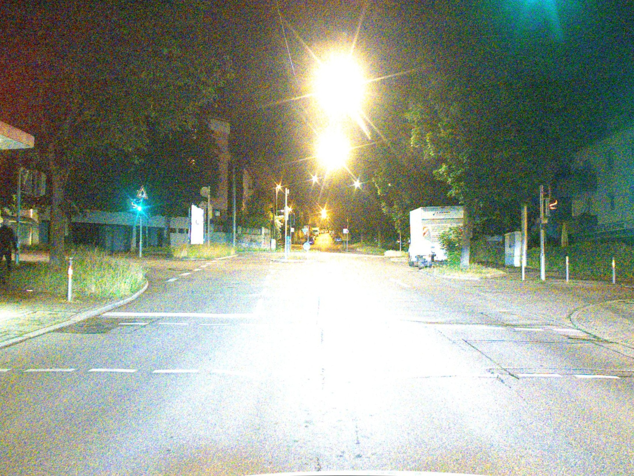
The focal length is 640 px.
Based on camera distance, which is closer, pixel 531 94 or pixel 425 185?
pixel 531 94

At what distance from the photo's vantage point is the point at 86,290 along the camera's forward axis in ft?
49.7

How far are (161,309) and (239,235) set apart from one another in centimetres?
5658

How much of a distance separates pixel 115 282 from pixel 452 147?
16218mm

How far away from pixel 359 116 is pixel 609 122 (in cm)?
1844

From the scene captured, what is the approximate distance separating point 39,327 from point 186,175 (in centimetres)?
3914

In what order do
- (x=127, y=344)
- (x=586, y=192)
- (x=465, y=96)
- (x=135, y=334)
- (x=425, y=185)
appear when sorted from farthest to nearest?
1. (x=586, y=192)
2. (x=425, y=185)
3. (x=465, y=96)
4. (x=135, y=334)
5. (x=127, y=344)

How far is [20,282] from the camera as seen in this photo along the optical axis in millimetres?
16958

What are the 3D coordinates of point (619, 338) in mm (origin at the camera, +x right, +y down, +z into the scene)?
(4887, 1538, 10169)

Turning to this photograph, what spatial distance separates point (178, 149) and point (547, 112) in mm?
31238

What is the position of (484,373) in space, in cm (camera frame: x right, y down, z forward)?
(195, 150, 741)

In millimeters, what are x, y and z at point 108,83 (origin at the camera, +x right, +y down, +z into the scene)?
(-6134, -4343, 19095)

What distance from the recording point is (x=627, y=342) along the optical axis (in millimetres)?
9689

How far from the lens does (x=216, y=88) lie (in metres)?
19.8

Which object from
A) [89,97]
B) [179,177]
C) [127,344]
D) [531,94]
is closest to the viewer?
[127,344]

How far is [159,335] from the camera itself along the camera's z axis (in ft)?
33.0

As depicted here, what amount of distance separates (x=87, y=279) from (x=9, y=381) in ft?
30.1

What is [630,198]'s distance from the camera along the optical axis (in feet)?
127

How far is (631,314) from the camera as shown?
12753mm

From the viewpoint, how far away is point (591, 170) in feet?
146

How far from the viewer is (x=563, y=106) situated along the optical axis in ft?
91.1

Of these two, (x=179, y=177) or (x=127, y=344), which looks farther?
(x=179, y=177)

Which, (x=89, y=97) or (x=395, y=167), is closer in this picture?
(x=89, y=97)
